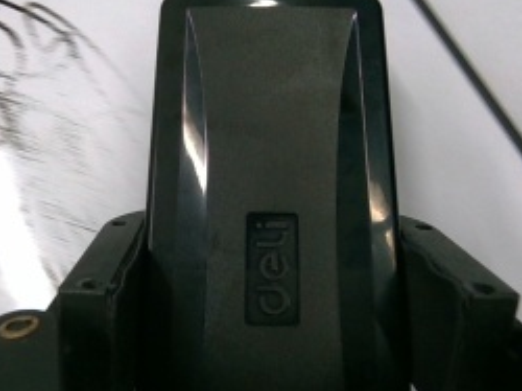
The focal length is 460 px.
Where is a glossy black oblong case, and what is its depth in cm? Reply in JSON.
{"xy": [272, 358], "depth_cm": 7.2}
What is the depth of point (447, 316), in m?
0.06
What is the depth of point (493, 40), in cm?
13.2
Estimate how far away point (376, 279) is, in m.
0.07
